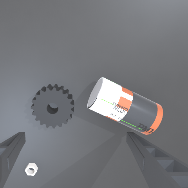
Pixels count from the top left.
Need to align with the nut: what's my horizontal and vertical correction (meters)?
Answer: left: 0.042; down: 0.039
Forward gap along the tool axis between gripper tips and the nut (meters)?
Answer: 0.008
